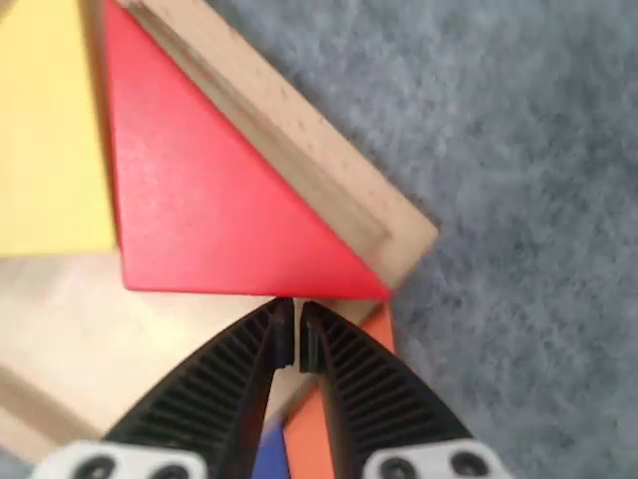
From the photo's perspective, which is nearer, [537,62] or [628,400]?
[537,62]

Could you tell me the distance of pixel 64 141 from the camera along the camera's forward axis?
10.8 centimetres

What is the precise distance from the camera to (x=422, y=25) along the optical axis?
0.383 ft

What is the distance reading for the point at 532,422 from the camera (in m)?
0.143

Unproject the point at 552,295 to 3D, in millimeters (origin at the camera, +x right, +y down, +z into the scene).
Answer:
(71, 18, 135)

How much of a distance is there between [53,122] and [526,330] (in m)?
0.140

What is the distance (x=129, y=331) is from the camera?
0.415ft

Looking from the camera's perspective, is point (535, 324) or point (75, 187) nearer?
point (75, 187)

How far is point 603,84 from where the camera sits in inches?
4.85

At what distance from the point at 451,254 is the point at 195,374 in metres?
0.077

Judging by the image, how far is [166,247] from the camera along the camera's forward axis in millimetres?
113

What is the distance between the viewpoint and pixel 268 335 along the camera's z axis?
10.7cm

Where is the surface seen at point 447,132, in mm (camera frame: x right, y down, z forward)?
(36, -28, 123)

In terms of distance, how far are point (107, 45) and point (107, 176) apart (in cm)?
3.0

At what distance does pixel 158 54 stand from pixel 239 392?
0.077 m

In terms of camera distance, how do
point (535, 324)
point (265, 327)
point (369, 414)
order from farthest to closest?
point (535, 324)
point (265, 327)
point (369, 414)

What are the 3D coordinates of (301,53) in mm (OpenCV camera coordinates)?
(-3, -46, 116)

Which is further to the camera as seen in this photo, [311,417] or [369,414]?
[311,417]

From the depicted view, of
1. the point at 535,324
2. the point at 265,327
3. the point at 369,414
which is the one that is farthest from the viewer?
the point at 535,324

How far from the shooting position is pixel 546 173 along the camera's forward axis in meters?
0.127

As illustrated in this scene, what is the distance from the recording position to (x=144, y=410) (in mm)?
84

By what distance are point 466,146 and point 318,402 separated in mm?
82

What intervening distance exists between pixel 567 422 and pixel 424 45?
0.406ft
